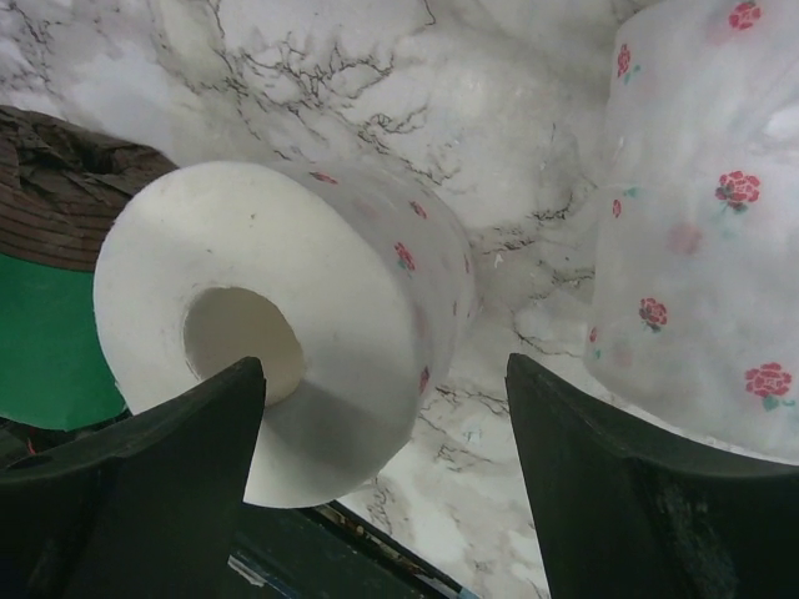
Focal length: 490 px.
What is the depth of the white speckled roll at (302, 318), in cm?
14.2
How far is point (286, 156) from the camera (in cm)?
24.8
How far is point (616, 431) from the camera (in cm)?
8.4
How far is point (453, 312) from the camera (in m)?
0.180
